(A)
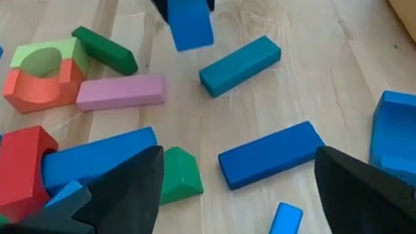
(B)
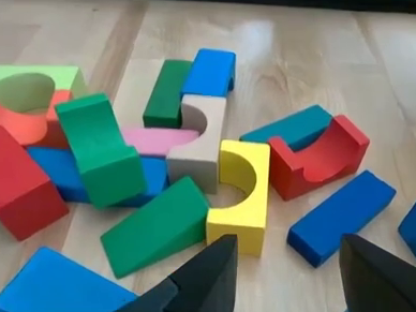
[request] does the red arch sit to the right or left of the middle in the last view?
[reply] Right
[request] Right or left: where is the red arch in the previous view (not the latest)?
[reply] Left
